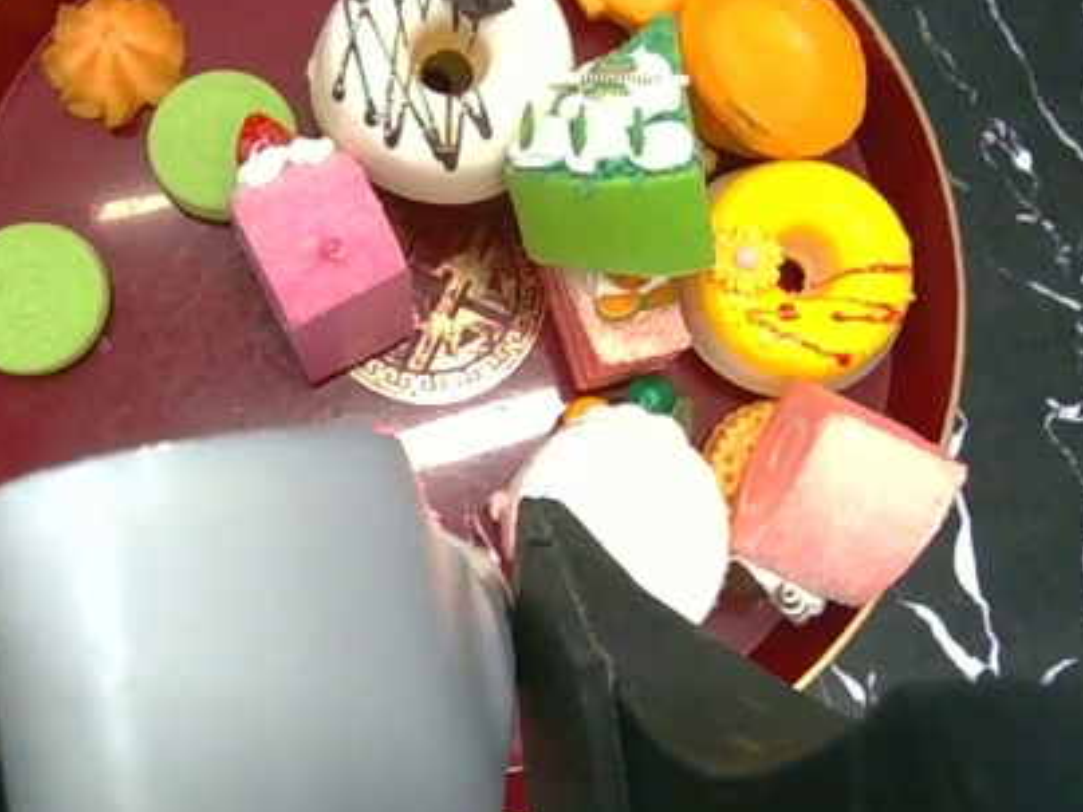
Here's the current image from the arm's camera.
> Trading the positions of the donut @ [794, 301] and the green disc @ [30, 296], which of them, the donut or the green disc, moves to the left?
The donut.
> Seen from in front of a backlit sign showing this photo, does the green disc appear to the left or right of the donut?
Left.
